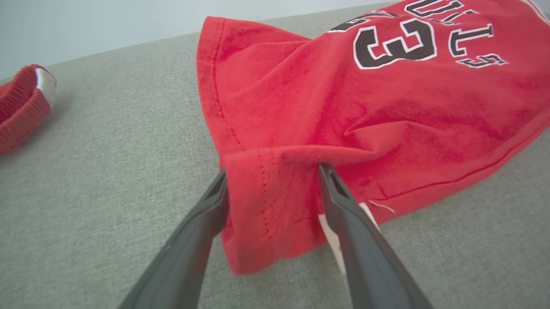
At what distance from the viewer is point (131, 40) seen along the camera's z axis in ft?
1.392

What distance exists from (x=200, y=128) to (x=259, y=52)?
85 millimetres

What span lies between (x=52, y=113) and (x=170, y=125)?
126mm

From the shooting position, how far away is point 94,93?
0.653ft

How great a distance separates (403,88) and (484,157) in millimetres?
74

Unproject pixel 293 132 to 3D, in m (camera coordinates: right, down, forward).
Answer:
(0.014, -0.010, 0.141)

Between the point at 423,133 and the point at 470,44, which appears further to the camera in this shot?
the point at 470,44

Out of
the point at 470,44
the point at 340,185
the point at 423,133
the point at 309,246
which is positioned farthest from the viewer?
the point at 470,44

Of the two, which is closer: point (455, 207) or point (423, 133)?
point (455, 207)

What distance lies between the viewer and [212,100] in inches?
6.38

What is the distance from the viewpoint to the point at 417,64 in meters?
0.166

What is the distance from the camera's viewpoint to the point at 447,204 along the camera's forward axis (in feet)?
0.398

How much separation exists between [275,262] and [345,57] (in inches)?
6.05

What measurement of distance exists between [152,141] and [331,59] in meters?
0.149

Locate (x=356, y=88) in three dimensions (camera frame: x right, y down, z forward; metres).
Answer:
(0.064, -0.045, 0.158)

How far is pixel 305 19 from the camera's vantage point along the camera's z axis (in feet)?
0.980

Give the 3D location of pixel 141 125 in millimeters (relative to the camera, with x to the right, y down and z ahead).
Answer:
(-103, -18, 164)

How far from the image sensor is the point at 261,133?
0.486ft

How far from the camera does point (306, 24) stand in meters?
0.287

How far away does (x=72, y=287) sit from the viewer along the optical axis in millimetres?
103

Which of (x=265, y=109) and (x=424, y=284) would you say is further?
(x=265, y=109)

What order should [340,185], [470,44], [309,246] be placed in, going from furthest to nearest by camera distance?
[470,44]
[309,246]
[340,185]
